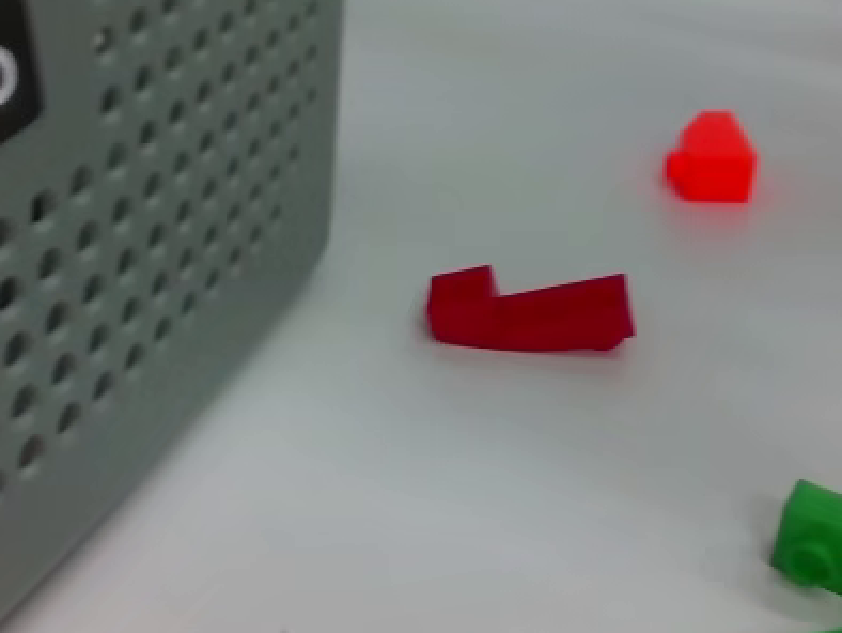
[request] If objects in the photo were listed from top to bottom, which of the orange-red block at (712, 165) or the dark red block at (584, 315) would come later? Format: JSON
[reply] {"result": "the dark red block"}
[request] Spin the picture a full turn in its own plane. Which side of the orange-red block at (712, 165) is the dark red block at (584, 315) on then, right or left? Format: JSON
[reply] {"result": "left"}
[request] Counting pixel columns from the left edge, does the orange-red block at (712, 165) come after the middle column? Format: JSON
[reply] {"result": "yes"}
